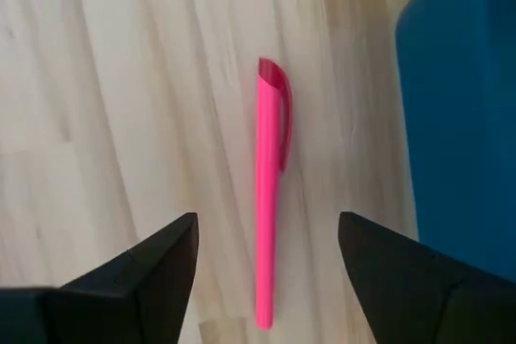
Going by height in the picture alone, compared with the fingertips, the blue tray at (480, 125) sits higher.
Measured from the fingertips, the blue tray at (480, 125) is 11.8 centimetres away.
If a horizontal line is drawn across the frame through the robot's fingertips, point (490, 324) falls below it.
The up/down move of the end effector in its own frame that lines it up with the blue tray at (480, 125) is 2.7 centimetres up.
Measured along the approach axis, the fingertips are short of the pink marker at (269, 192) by 4.4 centimetres.
